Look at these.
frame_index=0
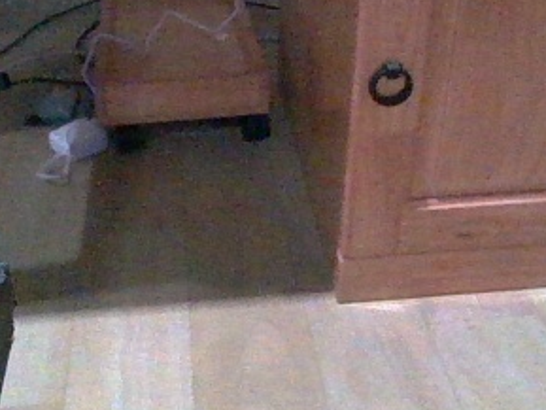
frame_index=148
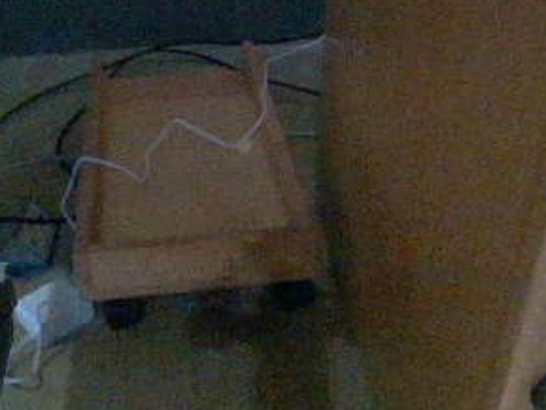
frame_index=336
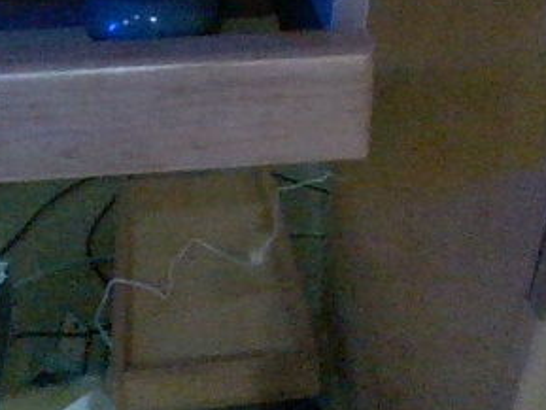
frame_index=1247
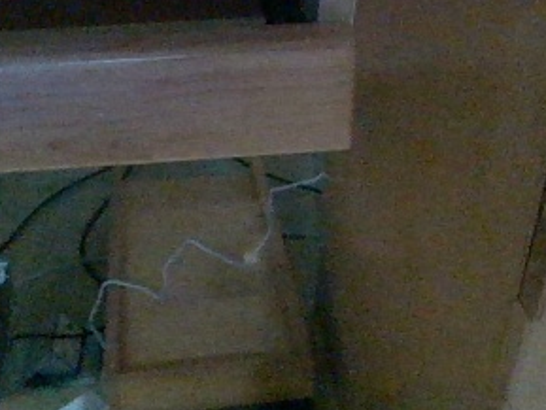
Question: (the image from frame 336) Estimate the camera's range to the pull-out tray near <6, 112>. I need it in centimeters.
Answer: Along the camera's viewing axis, the pull-out tray near <6, 112> is 27.0cm out.

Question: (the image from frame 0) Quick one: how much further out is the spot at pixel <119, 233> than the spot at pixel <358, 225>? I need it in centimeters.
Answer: The distance from the camera to the spot at pixel <119, 233> exceeds that to the spot at pixel <358, 225> by 16.7cm.

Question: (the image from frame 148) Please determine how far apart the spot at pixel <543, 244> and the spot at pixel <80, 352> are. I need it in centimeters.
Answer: The distance of the spot at pixel <543, 244> from the spot at pixel <80, 352> is about 54.4cm.

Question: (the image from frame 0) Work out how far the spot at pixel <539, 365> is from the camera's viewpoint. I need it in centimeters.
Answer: The depth of the spot at pixel <539, 365> is 81.6cm.

